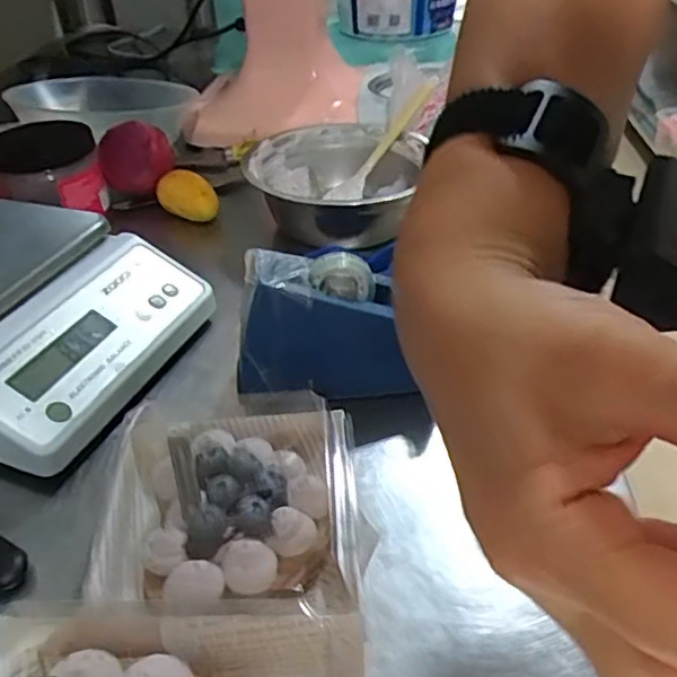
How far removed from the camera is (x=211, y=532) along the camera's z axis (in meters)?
0.298

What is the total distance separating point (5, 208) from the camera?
1.717ft

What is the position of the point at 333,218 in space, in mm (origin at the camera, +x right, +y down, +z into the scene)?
(-4, -105, 571)

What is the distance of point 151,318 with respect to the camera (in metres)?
0.470

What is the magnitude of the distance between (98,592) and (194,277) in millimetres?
262

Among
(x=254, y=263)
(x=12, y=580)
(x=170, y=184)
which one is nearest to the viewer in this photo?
(x=12, y=580)

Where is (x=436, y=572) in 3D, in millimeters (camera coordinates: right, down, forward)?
(50, 119, 335)

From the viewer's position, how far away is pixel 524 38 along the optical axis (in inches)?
9.09

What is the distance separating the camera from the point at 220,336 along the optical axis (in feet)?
1.661

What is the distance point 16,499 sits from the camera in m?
0.421

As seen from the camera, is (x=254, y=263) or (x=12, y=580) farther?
(x=254, y=263)

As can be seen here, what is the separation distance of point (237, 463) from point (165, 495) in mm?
41

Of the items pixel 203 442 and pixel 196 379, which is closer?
pixel 203 442

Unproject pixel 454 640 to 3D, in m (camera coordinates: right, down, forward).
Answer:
(0.054, 0.141, 0.309)

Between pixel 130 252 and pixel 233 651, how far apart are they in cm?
34.4

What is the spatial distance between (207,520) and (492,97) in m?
0.215

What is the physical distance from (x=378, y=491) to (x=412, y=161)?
407mm

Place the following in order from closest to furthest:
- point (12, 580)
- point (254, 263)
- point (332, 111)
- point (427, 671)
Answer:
point (427, 671) → point (12, 580) → point (254, 263) → point (332, 111)

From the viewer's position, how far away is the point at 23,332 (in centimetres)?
42.1

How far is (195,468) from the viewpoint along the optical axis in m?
0.332

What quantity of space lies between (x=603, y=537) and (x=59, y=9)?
1451mm

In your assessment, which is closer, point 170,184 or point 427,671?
point 427,671

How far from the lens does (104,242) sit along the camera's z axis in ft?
1.668
